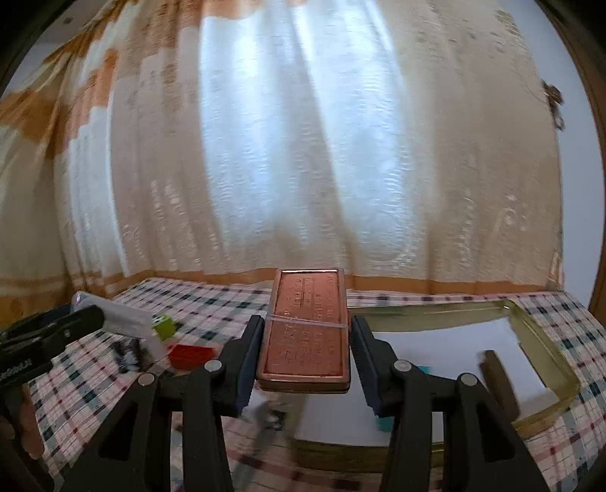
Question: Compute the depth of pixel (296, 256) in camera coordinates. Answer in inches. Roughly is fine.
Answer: 19 inches

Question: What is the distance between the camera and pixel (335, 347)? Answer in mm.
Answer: 100 millimetres

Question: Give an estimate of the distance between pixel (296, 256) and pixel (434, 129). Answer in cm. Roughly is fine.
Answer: 36 centimetres

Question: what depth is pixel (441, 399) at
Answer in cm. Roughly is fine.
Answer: 6 centimetres

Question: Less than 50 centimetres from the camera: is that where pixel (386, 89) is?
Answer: yes

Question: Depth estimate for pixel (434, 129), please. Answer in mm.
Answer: 301 millimetres

